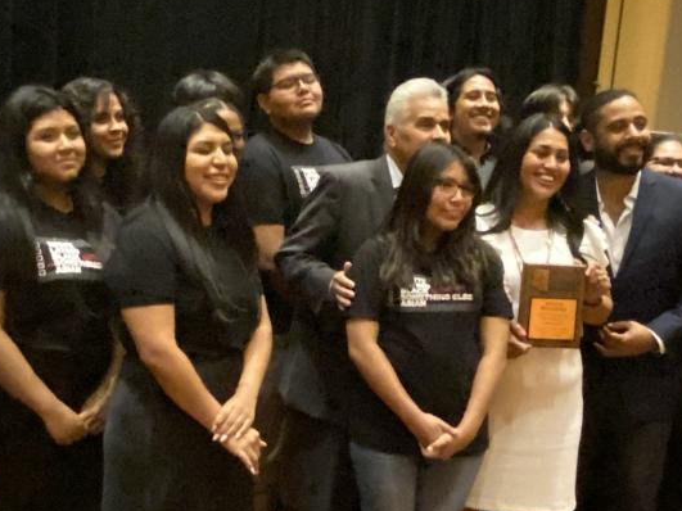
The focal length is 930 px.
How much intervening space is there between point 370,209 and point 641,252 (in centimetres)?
75

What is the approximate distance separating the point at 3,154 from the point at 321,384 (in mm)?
956

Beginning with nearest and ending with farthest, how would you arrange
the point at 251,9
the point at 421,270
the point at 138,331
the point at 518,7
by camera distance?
the point at 138,331, the point at 421,270, the point at 251,9, the point at 518,7

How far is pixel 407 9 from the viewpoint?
6.13 m

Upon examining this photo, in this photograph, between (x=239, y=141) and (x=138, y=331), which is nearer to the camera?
(x=138, y=331)

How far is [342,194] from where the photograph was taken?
2405mm

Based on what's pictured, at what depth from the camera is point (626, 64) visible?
7172 mm

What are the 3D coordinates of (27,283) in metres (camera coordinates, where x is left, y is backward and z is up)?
(0.67, -1.97, -0.06)

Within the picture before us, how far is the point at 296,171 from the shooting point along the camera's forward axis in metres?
2.85

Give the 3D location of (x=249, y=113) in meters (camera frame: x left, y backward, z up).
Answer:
(0.41, -4.23, 0.64)

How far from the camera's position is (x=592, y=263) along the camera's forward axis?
2.43 m

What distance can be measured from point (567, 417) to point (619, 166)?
27.5 inches

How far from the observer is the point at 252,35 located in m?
5.41

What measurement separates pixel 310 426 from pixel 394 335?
39 cm

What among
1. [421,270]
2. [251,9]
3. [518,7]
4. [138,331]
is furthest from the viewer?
[518,7]

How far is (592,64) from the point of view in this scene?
7.36 metres

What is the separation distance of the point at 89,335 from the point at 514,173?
3.75ft

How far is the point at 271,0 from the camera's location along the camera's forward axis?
5.46m

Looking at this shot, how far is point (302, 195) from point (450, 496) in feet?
3.32

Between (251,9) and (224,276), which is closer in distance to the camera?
(224,276)

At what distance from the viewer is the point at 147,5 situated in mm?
4973

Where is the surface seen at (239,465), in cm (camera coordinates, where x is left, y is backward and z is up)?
(22, -201, -46)

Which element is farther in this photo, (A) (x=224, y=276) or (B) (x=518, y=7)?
(B) (x=518, y=7)
